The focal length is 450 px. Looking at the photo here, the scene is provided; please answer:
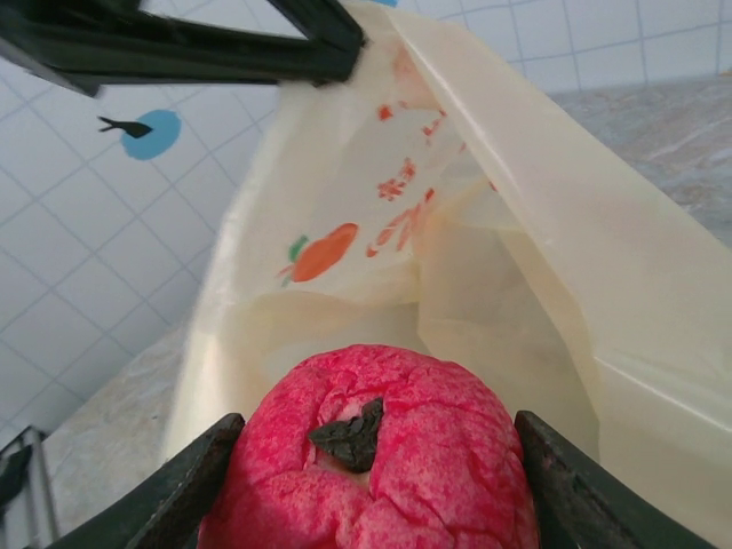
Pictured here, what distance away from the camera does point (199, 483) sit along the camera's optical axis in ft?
0.230

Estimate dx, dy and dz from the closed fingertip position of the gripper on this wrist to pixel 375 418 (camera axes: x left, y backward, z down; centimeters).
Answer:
(0.1, 1.9, -1.1)

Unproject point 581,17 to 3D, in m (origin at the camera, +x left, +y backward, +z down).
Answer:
(-0.250, -0.524, -0.305)

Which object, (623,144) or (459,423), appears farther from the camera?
(623,144)

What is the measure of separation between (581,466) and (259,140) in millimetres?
693

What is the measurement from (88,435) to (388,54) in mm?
536

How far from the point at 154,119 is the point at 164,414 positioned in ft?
1.246

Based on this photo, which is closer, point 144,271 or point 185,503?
point 185,503

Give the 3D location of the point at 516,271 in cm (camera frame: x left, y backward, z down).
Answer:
(-12.2, -37.5, -0.3)

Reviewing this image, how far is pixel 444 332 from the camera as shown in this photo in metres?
0.363

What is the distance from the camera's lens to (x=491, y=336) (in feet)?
1.107

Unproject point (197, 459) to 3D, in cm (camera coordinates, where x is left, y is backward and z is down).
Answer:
(2.8, -7.2, 3.0)

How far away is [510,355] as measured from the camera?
1.044 ft

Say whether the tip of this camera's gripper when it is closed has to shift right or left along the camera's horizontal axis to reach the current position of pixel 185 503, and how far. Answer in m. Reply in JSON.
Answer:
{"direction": "left", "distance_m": 0.029}

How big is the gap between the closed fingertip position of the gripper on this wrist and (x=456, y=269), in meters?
0.322

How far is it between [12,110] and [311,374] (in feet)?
1.959

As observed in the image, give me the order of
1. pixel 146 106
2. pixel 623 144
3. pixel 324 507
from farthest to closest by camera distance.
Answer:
1. pixel 146 106
2. pixel 623 144
3. pixel 324 507

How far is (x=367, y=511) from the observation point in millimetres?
63

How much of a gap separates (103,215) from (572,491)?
63.6 cm

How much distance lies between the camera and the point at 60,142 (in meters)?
0.526

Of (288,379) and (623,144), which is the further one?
(623,144)

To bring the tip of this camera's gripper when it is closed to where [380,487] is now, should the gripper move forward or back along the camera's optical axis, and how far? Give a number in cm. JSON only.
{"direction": "back", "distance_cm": 2.9}

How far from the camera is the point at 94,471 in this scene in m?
0.439

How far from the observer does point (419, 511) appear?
6.2cm

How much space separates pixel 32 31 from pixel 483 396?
0.383 feet

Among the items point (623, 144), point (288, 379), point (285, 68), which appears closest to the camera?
point (288, 379)

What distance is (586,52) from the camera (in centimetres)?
54.7
